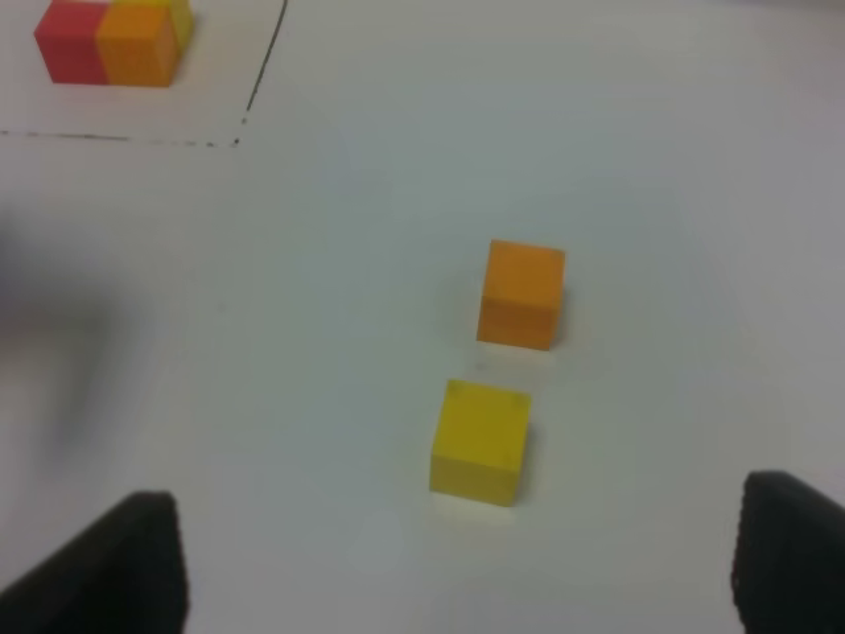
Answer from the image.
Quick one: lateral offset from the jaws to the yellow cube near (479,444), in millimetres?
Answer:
right: 28
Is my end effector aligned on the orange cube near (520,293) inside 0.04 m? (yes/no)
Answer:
no
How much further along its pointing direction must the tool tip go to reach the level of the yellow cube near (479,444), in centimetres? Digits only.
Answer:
21.1
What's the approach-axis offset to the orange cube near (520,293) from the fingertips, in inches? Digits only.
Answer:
11.3
